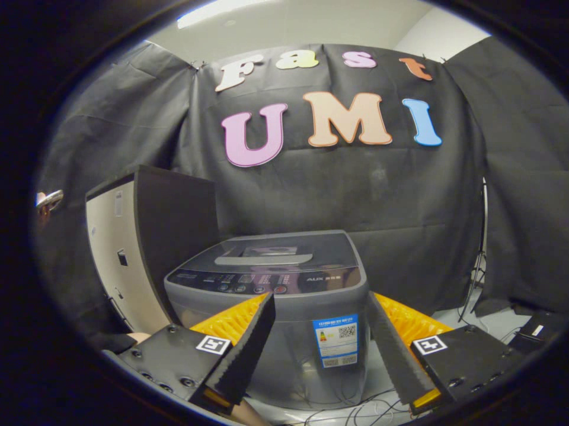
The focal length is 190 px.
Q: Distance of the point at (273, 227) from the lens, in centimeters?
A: Roughly 75 centimeters from the viewpoint.
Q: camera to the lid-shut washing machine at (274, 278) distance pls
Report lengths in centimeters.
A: Close to 26 centimeters.
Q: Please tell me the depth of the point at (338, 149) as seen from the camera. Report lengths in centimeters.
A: Close to 68 centimeters.
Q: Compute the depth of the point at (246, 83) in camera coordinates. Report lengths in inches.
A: Approximately 30 inches.
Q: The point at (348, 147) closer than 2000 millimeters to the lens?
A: Yep
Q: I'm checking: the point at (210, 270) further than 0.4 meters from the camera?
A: Nope
